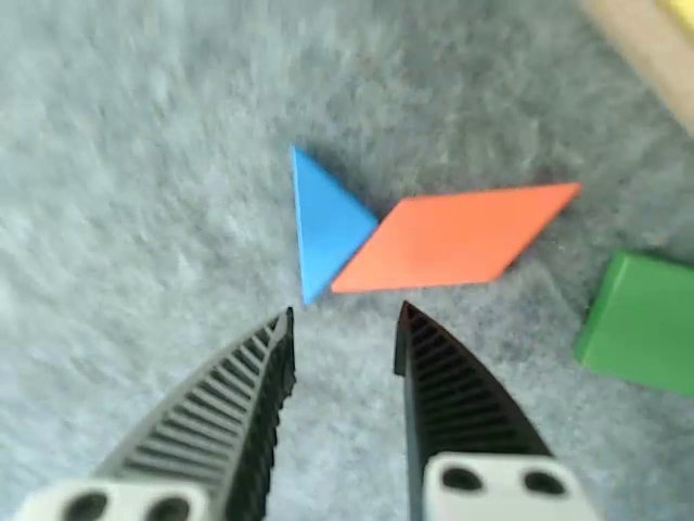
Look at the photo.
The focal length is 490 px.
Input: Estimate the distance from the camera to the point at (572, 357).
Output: Approximately 6.1in
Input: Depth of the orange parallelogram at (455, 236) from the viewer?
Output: Approximately 5.4in
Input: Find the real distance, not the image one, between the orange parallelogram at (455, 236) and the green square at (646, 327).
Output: Approximately 2.3in
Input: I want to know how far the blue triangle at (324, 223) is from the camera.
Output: Approximately 5.6in
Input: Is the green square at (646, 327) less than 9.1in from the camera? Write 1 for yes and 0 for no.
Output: 1
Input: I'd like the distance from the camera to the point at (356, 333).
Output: Approximately 6.3in
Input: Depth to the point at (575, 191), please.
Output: Approximately 5.2in
